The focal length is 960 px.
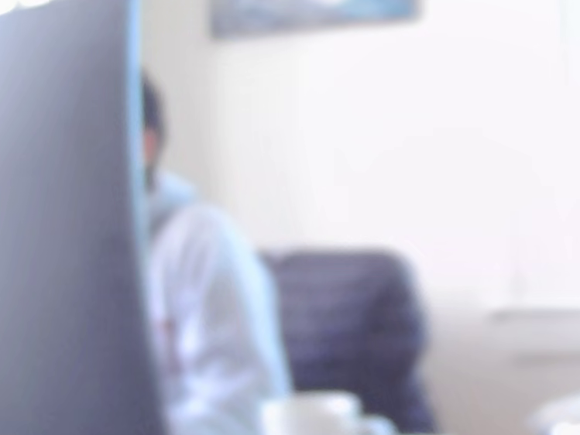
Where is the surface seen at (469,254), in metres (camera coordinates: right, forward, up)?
(0.267, 1.409, -0.055)

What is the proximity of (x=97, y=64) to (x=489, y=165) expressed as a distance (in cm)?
91.0

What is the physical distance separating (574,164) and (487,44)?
0.725 feet

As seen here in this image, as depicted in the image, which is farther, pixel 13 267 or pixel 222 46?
pixel 222 46

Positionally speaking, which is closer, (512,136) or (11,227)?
(11,227)

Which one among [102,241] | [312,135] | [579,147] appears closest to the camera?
[102,241]

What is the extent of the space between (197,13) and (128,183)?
40.11 inches

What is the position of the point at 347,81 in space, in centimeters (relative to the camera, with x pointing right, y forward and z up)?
(8.5, 146.1, 21.0)

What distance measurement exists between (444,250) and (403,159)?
0.15 m

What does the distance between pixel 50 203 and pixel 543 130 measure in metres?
0.93

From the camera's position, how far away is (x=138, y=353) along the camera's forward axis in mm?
593

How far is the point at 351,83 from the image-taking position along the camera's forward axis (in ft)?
4.79

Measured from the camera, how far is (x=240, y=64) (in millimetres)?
1524

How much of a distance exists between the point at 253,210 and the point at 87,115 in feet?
3.12

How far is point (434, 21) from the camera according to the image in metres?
1.41

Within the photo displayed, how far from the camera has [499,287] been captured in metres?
1.40

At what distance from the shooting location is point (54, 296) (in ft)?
2.00

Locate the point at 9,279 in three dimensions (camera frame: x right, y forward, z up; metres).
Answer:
(-0.195, 0.618, -0.039)

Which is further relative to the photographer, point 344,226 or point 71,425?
point 344,226

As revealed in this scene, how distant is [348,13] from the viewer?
145.4 cm

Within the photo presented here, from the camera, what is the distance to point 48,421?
2.037 feet

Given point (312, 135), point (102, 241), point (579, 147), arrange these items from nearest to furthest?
point (102, 241) → point (579, 147) → point (312, 135)

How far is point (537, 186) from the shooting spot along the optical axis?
1365mm
